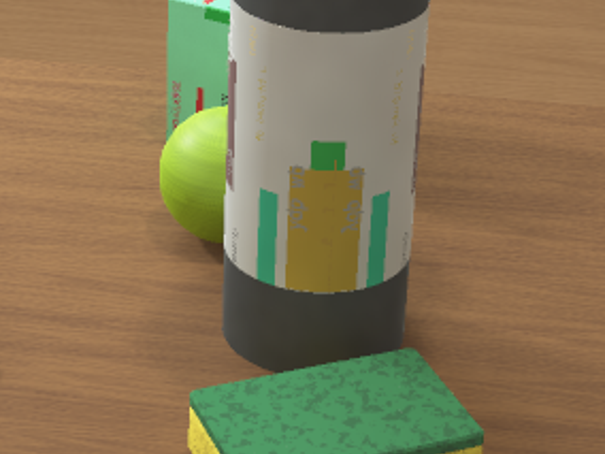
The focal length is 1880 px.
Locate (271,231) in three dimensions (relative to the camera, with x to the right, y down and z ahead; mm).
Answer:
(-12, 2, 729)

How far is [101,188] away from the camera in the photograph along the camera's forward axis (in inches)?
34.92

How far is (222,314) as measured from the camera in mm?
780

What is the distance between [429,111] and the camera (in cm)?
97.5

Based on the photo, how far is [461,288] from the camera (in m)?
0.821

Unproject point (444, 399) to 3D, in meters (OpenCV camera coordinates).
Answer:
(0.052, 0.064, 0.701)

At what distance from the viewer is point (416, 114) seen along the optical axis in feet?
2.376

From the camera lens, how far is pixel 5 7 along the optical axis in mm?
2846

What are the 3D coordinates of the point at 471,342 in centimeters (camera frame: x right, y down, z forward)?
(7.0, 4.7, 78.5)

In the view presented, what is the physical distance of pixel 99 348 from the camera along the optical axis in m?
0.768

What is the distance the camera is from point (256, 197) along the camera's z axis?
0.726 meters

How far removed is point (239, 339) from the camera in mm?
765
